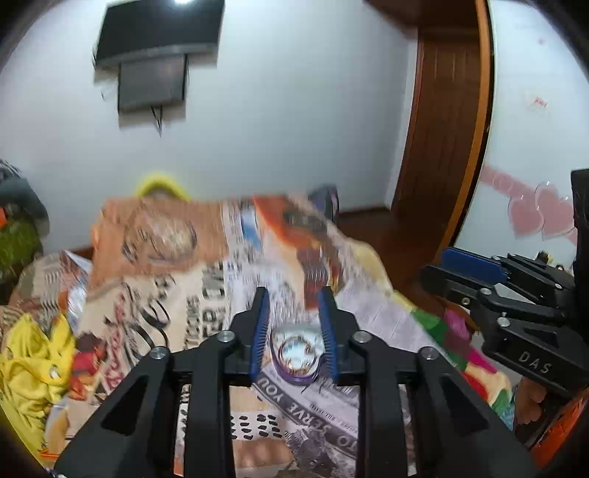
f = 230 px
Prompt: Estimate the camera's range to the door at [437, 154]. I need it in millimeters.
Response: 1563 mm.

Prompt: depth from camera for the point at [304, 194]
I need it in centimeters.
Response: 171.3 cm.

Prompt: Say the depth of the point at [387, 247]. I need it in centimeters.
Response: 171.3 cm.

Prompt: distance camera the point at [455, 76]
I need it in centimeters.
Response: 115.3 cm.

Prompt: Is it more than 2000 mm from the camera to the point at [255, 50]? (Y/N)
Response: N.

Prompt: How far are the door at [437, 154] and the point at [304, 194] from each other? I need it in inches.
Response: 47.9 in.

